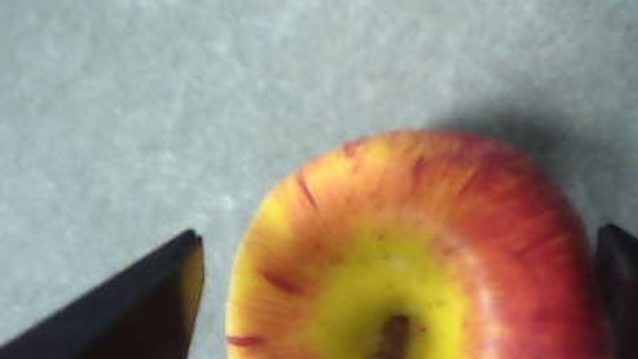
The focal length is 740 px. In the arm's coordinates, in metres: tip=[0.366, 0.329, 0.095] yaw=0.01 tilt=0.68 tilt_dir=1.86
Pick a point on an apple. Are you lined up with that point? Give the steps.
Apple: at (416, 326)
Spot straight below the gripper: (405, 251)
Offset right in the picture ≈ 0.001 m
Offset up in the picture ≈ -0.012 m
Picture right, in the arm's axes = (cos(yaw), sin(yaw)) = (cos(0.01), sin(0.01)) = (1.000, 0.010)
Picture up, in the arm's axes = (-sin(yaw), cos(yaw)) = (-0.010, 1.000)
Move = offset right · picture right + offset up · picture up = 0.001 · (1.000, 0.010) + (-0.012) · (-0.010, 1.000) = (0.001, -0.012) m
New position = tip + move = (0.366, 0.329) + (0.001, -0.012) = (0.367, 0.317) m
Length of the move = √(0.001² + (-0.012)²) = 0.012 m
Lined up (within 0.02 m)? 0.012 < 0.02, so yes
